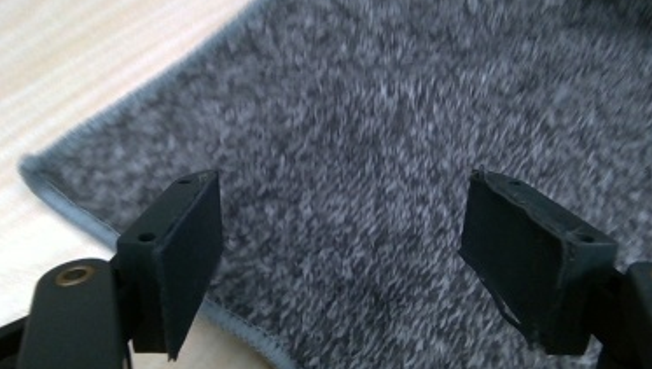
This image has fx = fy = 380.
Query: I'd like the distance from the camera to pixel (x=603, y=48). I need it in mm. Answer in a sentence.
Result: Pixel (x=603, y=48) sits about 189mm away.
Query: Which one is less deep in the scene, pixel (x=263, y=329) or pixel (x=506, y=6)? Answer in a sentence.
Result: I'd say pixel (x=263, y=329).
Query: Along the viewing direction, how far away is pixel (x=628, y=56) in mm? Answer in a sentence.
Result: It's roughly 189mm from the lens.
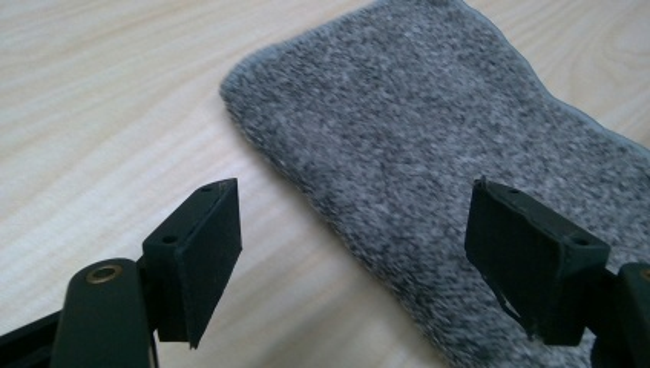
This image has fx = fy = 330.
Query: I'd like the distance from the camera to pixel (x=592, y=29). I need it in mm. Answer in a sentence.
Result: Pixel (x=592, y=29) sits about 215mm away.
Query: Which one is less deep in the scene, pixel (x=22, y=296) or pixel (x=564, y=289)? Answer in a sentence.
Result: I'd say pixel (x=564, y=289).
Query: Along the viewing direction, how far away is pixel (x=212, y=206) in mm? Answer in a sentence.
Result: It's roughly 80mm from the lens.
